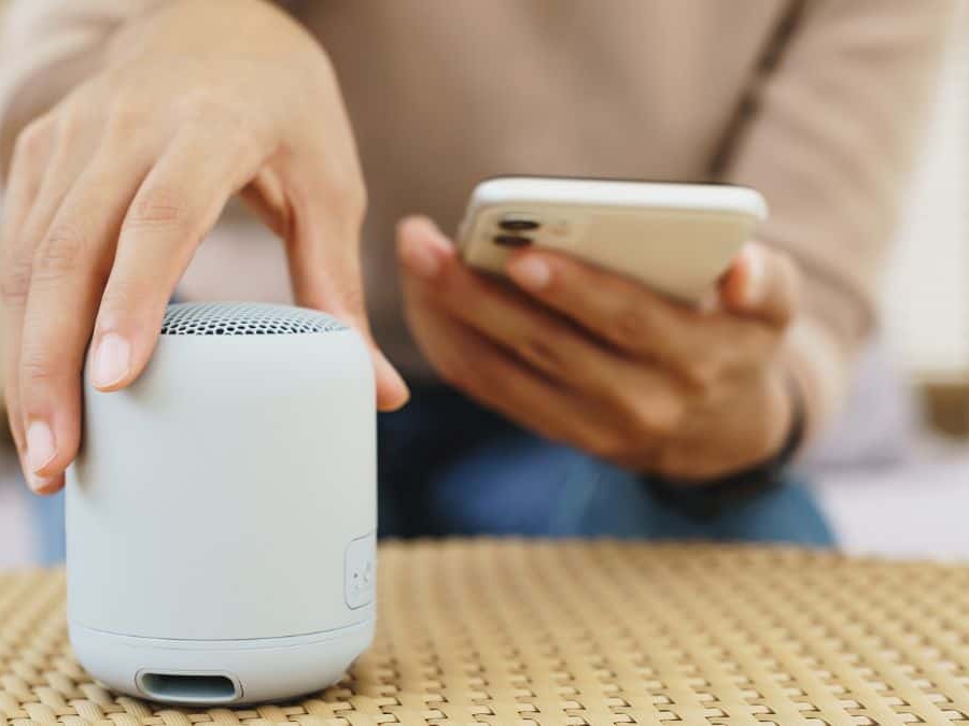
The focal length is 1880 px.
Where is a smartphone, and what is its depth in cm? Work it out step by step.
Location: (616, 227)
Endpoints: (463, 219), (749, 236)
Span in the image = sqrt((749 - 463)**2 + (236 - 219)**2) = 287 px
Physical span ~ 7.4 cm
Distance = focal length * physical span / span in the image = 1880 * 7.4 / 287 = 48.5 cm
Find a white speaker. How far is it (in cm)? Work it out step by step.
Location: (228, 509)
Endpoints: (181, 702), (275, 308)
Span in the image = sqrt((275 - 181)**2 + (702 - 308)**2) = 405 px
Physical span ~ 8.9 cm
Distance = focal length * physical span / span in the image = 1880 * 8.9 / 405 = 41.3 cm
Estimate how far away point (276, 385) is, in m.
0.407
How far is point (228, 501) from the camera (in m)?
0.407
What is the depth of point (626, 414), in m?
0.594
